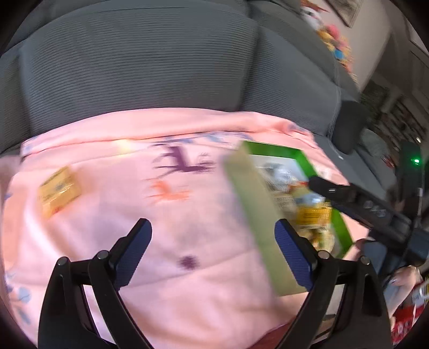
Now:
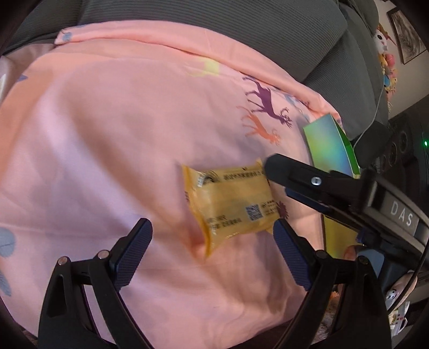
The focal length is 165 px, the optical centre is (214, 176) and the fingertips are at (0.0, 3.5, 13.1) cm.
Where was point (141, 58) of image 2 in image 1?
[74, 163]
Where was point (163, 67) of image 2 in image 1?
[87, 166]
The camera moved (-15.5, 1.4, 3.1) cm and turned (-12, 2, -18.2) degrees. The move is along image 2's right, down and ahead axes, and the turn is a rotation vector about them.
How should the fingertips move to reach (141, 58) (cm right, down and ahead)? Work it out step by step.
In image 1: (74, 163)
Lens distortion: too large to triangulate
Depth by eye ≈ 18.1 cm
Right of the camera ≈ -10.8 cm
Down from the camera ≈ -17.4 cm
From the fingertips = (right, down, depth) - fingertips = (-10.8, -17.4, 18.1) - (0.0, 3.5, 13.1) = (-10.8, -20.9, 5.0) cm
If I closed now, would that point be between the fingertips? no
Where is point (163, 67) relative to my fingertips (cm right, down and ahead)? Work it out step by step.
In image 1: (87, 166)
Lens distortion: too large to triangulate
Depth by eye ≈ 19.3 cm
Right of the camera ≈ -7.5 cm
Down from the camera ≈ -15.8 cm
From the fingertips = (right, down, depth) - fingertips = (-7.5, -15.8, 19.3) - (0.0, 3.5, 13.1) = (-7.5, -19.3, 6.2) cm
If I closed now, would that point be between the fingertips? no
